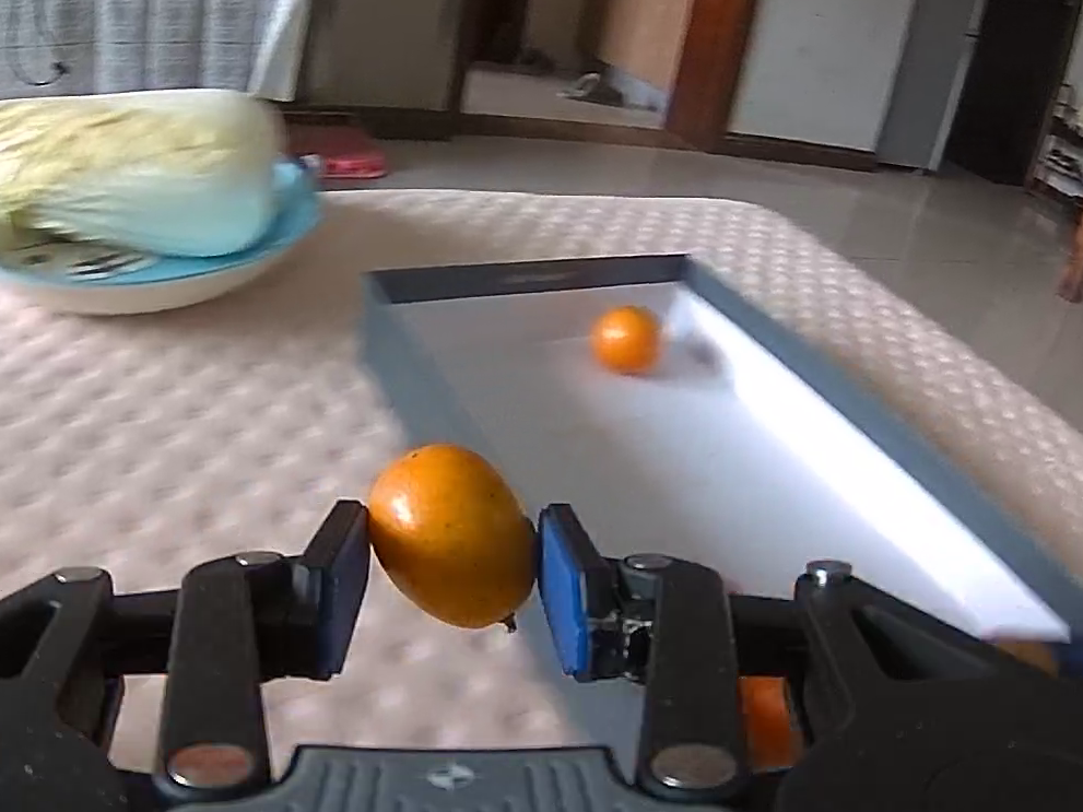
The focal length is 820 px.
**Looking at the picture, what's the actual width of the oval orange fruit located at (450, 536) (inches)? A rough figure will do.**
About 1 inch.

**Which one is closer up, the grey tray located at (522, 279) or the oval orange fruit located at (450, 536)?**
The oval orange fruit is closest.

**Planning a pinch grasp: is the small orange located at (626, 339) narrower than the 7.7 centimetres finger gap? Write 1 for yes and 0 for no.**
1

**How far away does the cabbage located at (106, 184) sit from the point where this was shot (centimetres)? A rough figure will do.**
About 35 centimetres from the camera.

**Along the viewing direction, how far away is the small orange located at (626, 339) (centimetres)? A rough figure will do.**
Around 35 centimetres.

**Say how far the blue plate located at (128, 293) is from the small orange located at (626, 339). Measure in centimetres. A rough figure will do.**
Approximately 22 centimetres.

